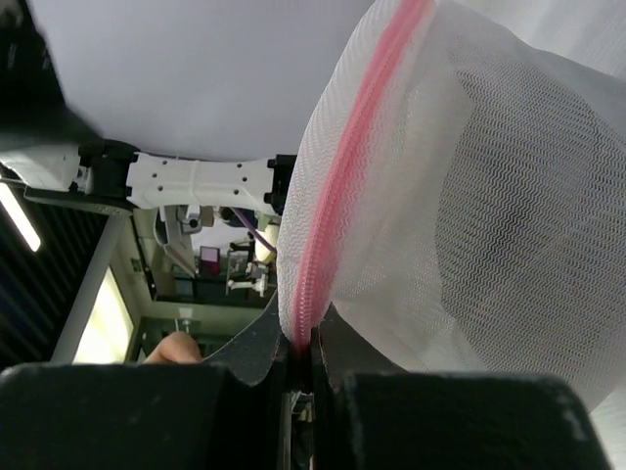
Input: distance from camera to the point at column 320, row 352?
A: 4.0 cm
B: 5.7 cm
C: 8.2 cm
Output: C
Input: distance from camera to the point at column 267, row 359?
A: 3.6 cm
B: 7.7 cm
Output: B
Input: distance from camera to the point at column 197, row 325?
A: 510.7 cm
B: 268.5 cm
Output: A
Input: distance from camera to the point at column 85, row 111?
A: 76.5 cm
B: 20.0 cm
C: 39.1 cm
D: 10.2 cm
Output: A
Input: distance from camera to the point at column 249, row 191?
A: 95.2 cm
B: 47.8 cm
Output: B
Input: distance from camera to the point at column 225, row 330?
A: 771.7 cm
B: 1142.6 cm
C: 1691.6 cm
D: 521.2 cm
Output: D
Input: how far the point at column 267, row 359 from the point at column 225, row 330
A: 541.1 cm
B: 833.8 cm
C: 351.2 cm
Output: A
